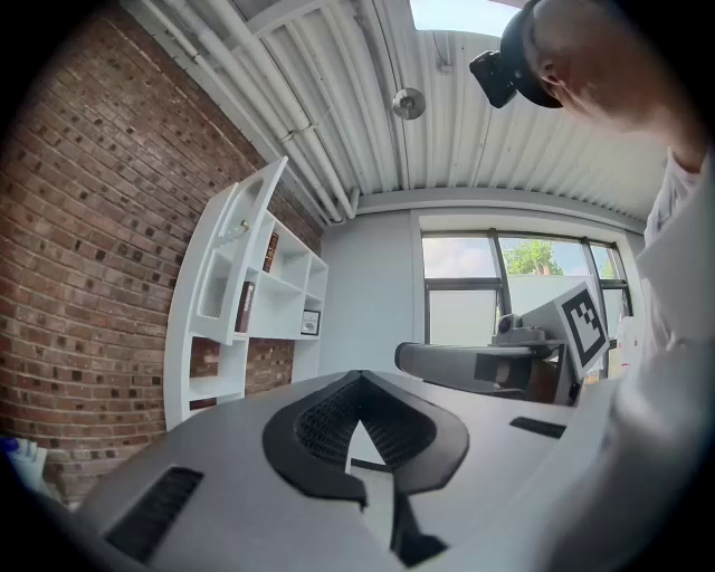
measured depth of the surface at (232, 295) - 0.36 m
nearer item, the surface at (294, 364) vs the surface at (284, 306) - the surface at (284, 306)
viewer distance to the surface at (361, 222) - 1.90 m
